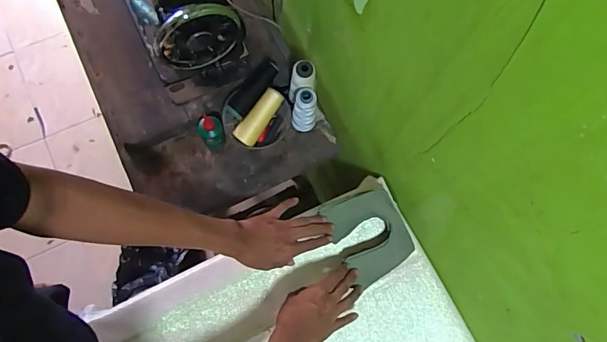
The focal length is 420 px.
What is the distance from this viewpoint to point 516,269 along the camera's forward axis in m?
0.520

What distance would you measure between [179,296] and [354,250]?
1.021 feet

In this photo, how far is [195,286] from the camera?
71.7 cm

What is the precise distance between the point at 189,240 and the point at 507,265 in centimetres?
42.0

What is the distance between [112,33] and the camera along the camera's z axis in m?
0.812

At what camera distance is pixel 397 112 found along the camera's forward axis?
642 millimetres

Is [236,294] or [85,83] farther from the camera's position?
[85,83]

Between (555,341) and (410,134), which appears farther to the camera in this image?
(410,134)

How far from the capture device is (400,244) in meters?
0.714

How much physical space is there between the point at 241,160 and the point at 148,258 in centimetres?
75.9

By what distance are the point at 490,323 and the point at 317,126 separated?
0.456m

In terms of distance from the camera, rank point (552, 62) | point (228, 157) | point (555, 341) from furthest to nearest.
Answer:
point (228, 157), point (555, 341), point (552, 62)

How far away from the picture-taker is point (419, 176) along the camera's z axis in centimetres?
66.7

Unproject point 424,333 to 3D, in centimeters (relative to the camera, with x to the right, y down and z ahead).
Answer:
(20.9, 28.0, 71.9)

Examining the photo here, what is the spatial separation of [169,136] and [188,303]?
1.002 ft

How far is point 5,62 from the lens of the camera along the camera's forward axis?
1.543 metres

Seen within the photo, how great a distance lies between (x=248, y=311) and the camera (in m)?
0.714

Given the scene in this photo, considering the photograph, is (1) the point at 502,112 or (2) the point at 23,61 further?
(2) the point at 23,61

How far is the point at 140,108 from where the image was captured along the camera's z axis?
78.0cm

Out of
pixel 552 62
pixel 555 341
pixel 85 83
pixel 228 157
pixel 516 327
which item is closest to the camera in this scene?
pixel 552 62

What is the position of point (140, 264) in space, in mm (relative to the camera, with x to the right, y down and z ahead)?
(-535, 307, 1365)

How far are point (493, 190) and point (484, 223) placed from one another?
0.075 m

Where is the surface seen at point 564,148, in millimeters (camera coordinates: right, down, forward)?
(223, -19, 357)
